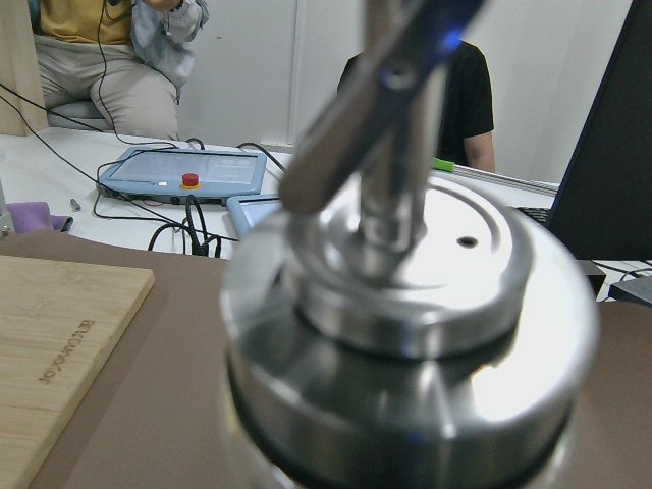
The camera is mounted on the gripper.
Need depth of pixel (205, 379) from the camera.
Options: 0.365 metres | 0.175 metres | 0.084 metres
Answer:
0.365 metres
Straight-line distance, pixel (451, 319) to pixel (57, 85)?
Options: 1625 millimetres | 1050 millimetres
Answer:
1625 millimetres
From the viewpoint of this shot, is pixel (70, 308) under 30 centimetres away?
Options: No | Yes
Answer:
No
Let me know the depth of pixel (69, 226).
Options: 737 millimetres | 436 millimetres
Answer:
737 millimetres
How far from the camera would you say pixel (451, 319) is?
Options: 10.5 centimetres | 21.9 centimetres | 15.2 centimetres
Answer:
10.5 centimetres
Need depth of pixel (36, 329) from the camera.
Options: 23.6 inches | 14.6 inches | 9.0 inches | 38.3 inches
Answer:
14.6 inches
